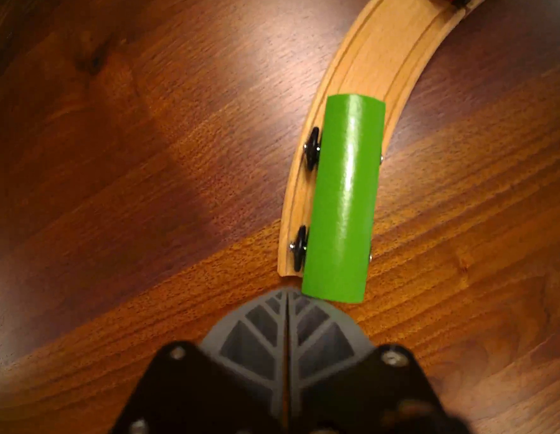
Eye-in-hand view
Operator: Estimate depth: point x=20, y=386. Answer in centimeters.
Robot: ~16.5 cm.
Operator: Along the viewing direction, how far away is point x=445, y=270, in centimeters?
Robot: ~14.5 cm.
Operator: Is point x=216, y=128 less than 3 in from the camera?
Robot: No.
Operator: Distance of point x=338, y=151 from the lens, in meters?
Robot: ~0.109 m.
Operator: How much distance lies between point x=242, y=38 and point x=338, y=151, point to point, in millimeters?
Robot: ~91 mm.
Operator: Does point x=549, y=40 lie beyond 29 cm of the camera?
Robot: No.
